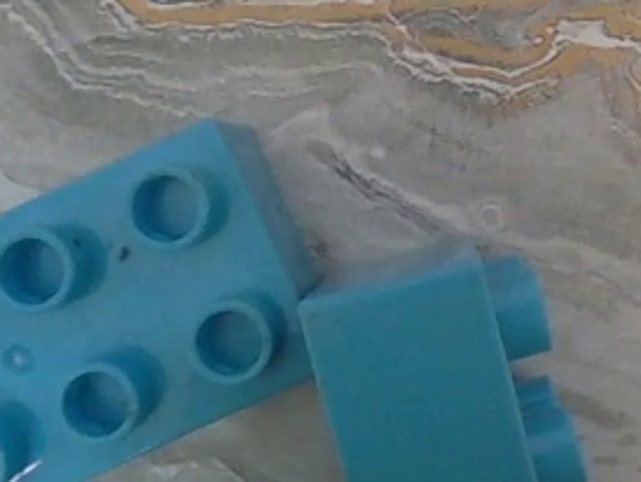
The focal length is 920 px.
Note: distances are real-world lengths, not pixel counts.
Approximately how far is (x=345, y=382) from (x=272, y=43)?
51mm

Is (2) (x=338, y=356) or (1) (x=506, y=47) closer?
(2) (x=338, y=356)

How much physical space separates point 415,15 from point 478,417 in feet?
0.18

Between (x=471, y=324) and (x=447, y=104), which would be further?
(x=447, y=104)

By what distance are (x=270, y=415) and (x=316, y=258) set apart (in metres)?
0.02

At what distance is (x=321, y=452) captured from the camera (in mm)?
126

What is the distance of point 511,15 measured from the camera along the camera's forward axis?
0.12 m

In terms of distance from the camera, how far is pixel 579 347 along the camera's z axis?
0.395 feet

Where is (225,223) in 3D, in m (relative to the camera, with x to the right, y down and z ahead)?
(-0.010, -0.002, 0.106)

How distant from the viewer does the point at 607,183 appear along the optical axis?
11.8cm

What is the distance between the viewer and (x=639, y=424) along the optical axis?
0.12 metres

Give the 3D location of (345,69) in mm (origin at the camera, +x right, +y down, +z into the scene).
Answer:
(3, -23, 122)

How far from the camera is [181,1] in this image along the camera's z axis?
0.408 ft

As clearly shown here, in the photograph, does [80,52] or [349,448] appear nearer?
[349,448]

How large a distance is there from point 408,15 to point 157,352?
0.05 m

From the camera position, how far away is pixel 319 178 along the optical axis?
0.12 meters

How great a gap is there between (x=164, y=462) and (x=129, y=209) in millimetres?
41

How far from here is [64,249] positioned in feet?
0.34

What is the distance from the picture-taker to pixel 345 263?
12.4 cm

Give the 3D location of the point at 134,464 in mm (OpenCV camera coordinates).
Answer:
(-24, 30, 130)
